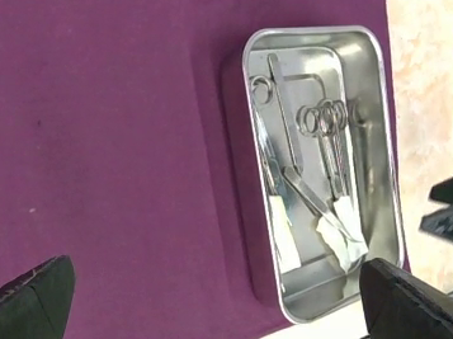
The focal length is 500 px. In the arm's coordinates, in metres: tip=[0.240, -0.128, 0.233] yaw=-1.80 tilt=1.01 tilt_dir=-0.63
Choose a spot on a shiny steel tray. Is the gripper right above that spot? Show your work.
Shiny steel tray: at (333, 64)
Going straight down, the gripper lands at: (50, 243)
Gap right in the picture ≈ 0.263 m
Gap up in the picture ≈ 0.166 m
Picture right, in the arm's axes = (cos(yaw), sin(yaw)) = (cos(-1.80), sin(-1.80)) = (-0.227, -0.974)
Picture up, in the arm's axes = (-sin(yaw), cos(yaw)) = (0.974, -0.227)
Move = gap right × picture right + gap up × picture up = 0.263 × (-0.227, -0.974) + 0.166 × (0.974, -0.227) = (0.102, -0.294) m
New position = tip + move = (0.240, -0.128) + (0.102, -0.294) = (0.342, -0.422) m
Distance to move = √(0.102² + (-0.294)²) = 0.311 m
Lined up (within 0.02 m)? 0.311 ≥ 0.02, so no
